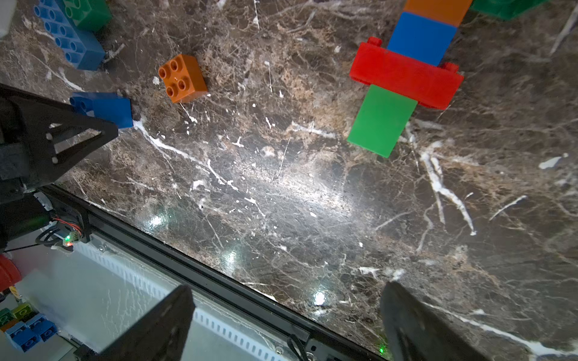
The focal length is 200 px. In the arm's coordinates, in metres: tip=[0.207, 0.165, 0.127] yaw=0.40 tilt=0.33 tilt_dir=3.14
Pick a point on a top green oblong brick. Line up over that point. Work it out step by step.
Top green oblong brick: pixel (89, 13)
Spot straight below the gripper: (326, 193)
Error right in the picture ≈ -0.241 m
Error up in the picture ≈ 0.157 m
Picture right, in the arm's axes = (cos(yaw), sin(yaw)) = (cos(0.40), sin(0.40)) = (0.921, 0.389)
Picture up, in the arm's axes = (-sin(yaw), cos(yaw)) = (-0.389, 0.921)
Move = error right × picture right + error up × picture up = -0.241 × (0.921, 0.389) + 0.157 × (-0.389, 0.921) = (-0.283, 0.051) m
Target = tip + move = (0.207, 0.165) + (-0.283, 0.051) = (-0.076, 0.216) m
Distance to move = √((-0.283)² + 0.051²) = 0.288 m
Lined up before moving (within 0.02 m)? 0.288 ≥ 0.02, so no
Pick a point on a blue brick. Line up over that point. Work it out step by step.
Blue brick: pixel (422, 36)
Spot straight below the gripper: (326, 193)
Error right in the picture ≈ 0.055 m
Error up in the picture ≈ 0.115 m
Picture right, in the arm's axes = (cos(yaw), sin(yaw)) = (cos(0.40), sin(0.40)) = (0.921, 0.389)
Picture up, in the arm's axes = (-sin(yaw), cos(yaw)) = (-0.389, 0.921)
Move = error right × picture right + error up × picture up = 0.055 × (0.921, 0.389) + 0.115 × (-0.389, 0.921) = (0.006, 0.127) m
Target = tip + move = (0.207, 0.165) + (0.006, 0.127) = (0.213, 0.292) m
Distance to move = √(0.006² + 0.127²) = 0.127 m
Lined up before moving (within 0.02 m)? 0.127 ≥ 0.02, so no
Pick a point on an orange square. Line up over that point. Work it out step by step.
Orange square: pixel (179, 73)
Spot straight below the gripper: (326, 193)
Error right in the picture ≈ -0.141 m
Error up in the picture ≈ 0.104 m
Picture right, in the arm's axes = (cos(yaw), sin(yaw)) = (cos(0.40), sin(0.40)) = (0.921, 0.389)
Picture up, in the arm's axes = (-sin(yaw), cos(yaw)) = (-0.389, 0.921)
Move = error right × picture right + error up × picture up = -0.141 × (0.921, 0.389) + 0.104 × (-0.389, 0.921) = (-0.170, 0.041) m
Target = tip + move = (0.207, 0.165) + (-0.170, 0.041) = (0.037, 0.206) m
Distance to move = √((-0.170)² + 0.041²) = 0.175 m
Lined up before moving (within 0.02 m)? 0.175 ≥ 0.02, so no
